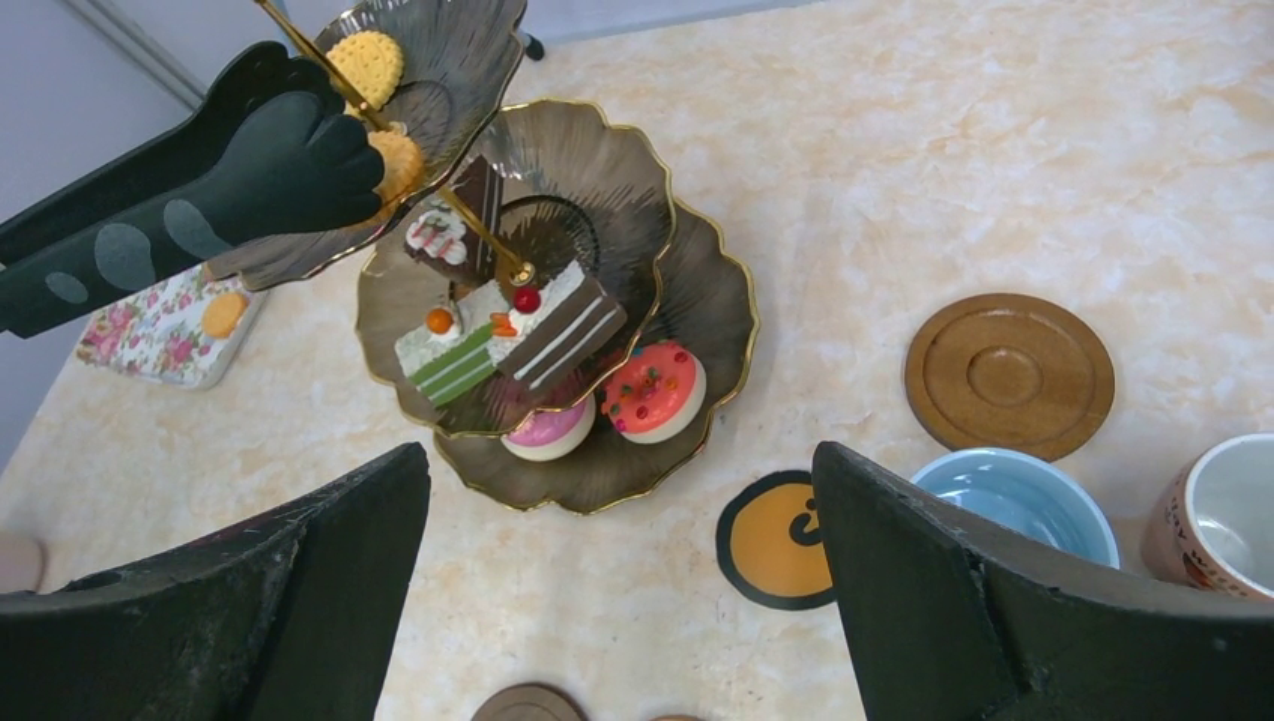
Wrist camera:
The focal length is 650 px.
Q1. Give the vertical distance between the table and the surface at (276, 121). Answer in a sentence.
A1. It's 11.8 inches up.

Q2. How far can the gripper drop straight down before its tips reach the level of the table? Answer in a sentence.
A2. I'd estimate 10.6 inches.

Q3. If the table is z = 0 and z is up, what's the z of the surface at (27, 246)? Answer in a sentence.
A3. Its height is 12.0 inches.

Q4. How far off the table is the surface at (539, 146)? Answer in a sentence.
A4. Its height is 6.0 inches.

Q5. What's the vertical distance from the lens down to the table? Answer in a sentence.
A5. It's 15.9 inches up.

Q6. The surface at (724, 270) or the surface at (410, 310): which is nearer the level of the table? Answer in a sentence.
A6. It's the surface at (724, 270).

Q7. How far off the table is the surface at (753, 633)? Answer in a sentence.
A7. Its height is 0.0 inches.

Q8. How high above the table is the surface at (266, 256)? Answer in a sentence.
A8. It's 9.6 inches up.

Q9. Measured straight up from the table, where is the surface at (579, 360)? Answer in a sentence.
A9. Its height is 5.3 inches.

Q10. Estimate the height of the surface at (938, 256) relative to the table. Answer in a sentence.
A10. It's 0.0 inches up.

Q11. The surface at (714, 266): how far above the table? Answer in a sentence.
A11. Its height is 1.3 inches.

